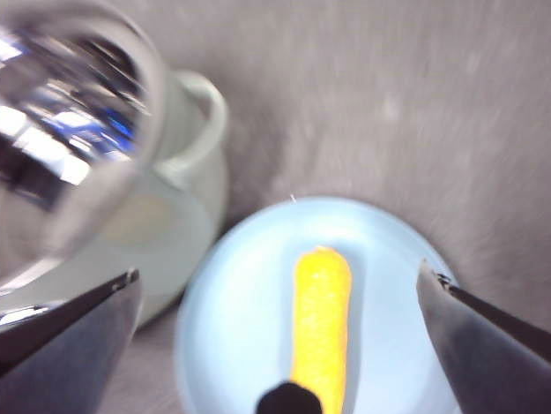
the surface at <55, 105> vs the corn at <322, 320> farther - the surface at <55, 105>
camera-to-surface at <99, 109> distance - 32.3 cm
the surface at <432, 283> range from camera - 12.0 cm
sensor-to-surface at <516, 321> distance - 9.4 cm
